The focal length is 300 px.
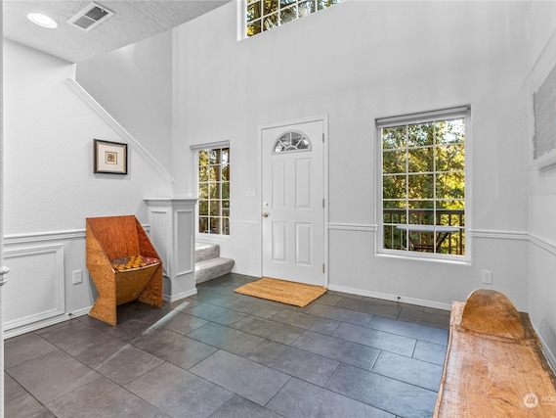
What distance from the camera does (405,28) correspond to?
312 cm

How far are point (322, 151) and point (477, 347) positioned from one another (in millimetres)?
2630

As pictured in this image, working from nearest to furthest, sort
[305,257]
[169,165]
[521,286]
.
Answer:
[521,286] → [305,257] → [169,165]

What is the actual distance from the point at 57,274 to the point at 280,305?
211 centimetres

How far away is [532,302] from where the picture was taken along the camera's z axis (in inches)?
93.8

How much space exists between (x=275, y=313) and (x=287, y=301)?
34cm

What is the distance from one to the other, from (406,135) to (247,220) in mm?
2341

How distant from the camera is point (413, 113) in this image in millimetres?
3093

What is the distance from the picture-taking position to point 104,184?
10.1 feet

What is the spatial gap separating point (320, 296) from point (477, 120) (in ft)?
7.85

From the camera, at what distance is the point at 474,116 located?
2.81 m

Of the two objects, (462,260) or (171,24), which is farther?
(462,260)

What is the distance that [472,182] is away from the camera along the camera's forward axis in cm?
284

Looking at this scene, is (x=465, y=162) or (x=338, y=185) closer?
(x=465, y=162)

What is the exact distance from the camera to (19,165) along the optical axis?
98.2 inches

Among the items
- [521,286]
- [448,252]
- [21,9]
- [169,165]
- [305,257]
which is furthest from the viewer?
[169,165]

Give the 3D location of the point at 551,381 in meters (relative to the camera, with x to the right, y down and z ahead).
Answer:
(1.11, 0.70, 1.17)

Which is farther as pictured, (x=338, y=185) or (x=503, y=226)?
(x=338, y=185)

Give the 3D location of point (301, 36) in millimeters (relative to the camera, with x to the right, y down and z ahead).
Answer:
(301, -2200, 3770)

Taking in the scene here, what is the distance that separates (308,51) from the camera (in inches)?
146

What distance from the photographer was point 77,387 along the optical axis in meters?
1.77

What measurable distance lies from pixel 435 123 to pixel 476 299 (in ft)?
6.93

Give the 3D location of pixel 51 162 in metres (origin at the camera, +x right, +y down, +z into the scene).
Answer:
(-2.04, -0.42, 2.69)
